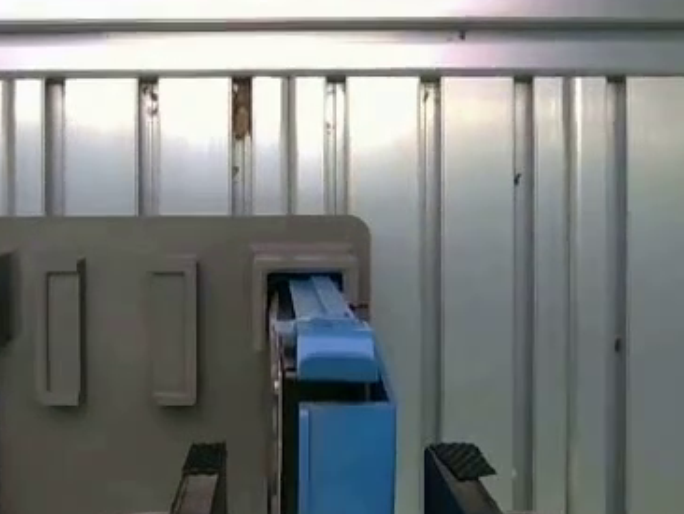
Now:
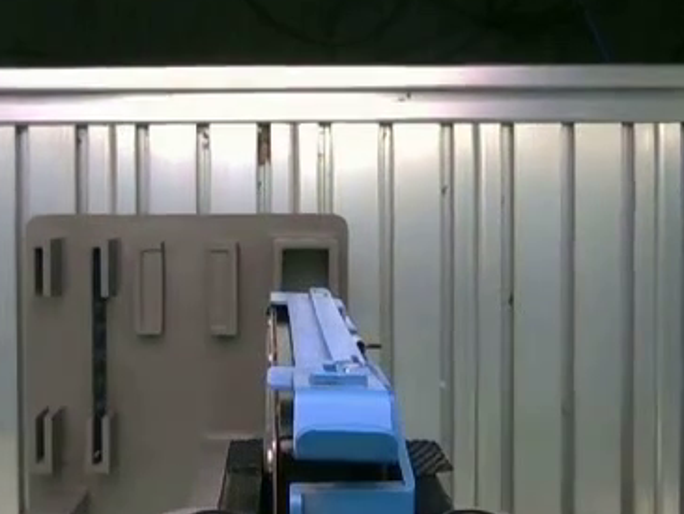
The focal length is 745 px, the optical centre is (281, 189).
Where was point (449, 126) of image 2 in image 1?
[526, 81]
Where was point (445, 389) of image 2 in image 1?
[520, 486]
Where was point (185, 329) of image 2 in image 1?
[119, 396]
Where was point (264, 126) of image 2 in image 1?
[242, 80]
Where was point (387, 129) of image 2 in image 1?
[431, 87]
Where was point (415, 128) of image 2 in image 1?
[475, 83]
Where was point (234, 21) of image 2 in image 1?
out of view
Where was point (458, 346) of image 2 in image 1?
[540, 420]
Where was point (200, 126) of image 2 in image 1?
[145, 80]
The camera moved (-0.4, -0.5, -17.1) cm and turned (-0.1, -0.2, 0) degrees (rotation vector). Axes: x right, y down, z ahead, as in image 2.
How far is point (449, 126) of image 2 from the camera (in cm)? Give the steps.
Match in image 1: (526, 81)
Lens distortion: small
With the camera's turn undone = (526, 81) rotated by (0.1, 0.2, 0) degrees = (529, 80)
Parallax in x = 529 − 449 = 80 px
Pixels from centre = 529 − 281 = 248 px
Depth = (focal length × move right − pixels from centre × move ahead) / parallax = (745 × (-0.4) − 248 × (-17.1)) / 80 = (-298 − (-4240.8)) / 80 = 3942.8 / 80 = 49.3 cm
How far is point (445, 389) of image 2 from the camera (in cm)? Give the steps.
Match in image 1: (520, 486)
Lens distortion: small
With the camera's turn undone = (520, 486) rotated by (0.1, 0.2, 0) degrees = (523, 485)
Parallax in y = 485 − 389 = 96 px
Pixels from centre = 485 − 189 = 296 px
Depth = (focal length × move down − pixels from centre × move ahead) / parallax = (745 × (-0.5) − 296 × (-17.1)) / 96 = (-372.5 − (-5061.6)) / 96 = 4689.1 / 96 = 48.8 cm
